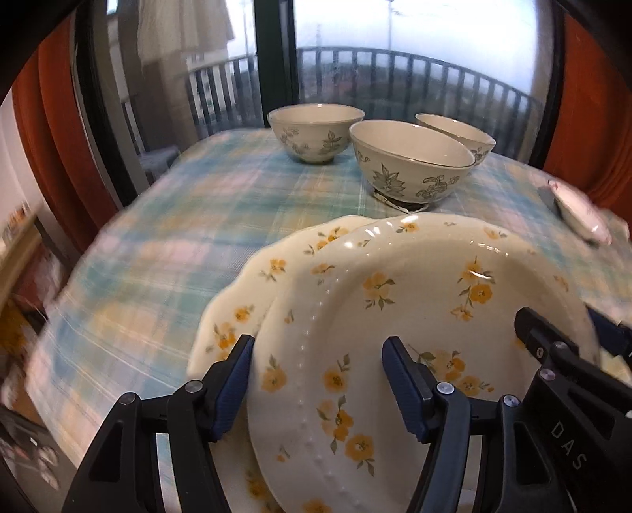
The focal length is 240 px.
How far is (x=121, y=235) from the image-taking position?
0.224m

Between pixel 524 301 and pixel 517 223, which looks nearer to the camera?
pixel 524 301

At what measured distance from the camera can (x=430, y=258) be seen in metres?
0.135

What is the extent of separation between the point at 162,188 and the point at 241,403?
335 mm

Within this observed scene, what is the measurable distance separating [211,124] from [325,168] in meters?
2.206

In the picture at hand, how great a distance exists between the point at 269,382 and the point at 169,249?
0.591 feet

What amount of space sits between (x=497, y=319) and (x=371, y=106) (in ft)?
1.972

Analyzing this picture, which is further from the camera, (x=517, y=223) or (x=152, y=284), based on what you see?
(x=517, y=223)

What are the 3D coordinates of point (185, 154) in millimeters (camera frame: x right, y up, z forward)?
(-251, 227, 367)

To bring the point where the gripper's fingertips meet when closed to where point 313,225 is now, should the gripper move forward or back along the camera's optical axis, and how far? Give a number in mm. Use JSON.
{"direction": "forward", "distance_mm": 83}

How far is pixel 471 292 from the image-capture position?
0.132 metres

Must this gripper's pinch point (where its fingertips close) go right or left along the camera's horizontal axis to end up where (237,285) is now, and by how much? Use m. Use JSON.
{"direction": "left", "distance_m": 0.045}

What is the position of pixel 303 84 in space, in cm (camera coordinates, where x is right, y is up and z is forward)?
(-4.1, 49.5, 48.7)

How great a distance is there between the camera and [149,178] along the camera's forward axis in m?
1.064

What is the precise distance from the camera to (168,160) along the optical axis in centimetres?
113.2

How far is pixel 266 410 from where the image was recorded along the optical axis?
0.264 ft

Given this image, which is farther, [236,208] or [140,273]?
[236,208]

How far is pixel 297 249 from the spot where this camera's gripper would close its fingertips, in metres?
0.056

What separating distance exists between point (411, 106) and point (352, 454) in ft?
2.233

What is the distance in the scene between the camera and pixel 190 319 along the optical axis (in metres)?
0.154

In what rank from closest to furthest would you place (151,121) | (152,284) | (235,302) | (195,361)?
(195,361) < (235,302) < (152,284) < (151,121)

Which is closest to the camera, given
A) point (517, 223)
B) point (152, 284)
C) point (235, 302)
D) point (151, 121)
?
point (235, 302)

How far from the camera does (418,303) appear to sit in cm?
13.4

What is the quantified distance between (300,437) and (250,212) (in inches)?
8.11

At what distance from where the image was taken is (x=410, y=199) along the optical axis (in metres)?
0.200

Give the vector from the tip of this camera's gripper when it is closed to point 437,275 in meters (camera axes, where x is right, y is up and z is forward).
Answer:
(0.072, 0.035, 0.005)

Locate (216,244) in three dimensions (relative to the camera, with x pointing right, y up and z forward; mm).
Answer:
(-91, 27, 201)
